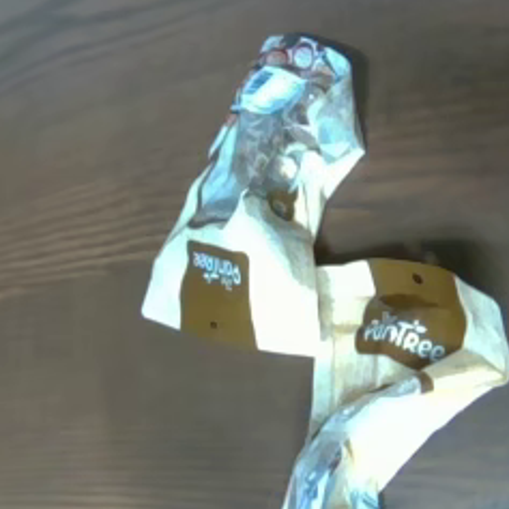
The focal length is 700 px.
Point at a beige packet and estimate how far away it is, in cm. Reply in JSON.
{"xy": [233, 273], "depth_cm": 44.8}
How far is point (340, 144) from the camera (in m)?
0.455
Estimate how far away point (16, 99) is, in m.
0.639
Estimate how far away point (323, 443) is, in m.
0.386
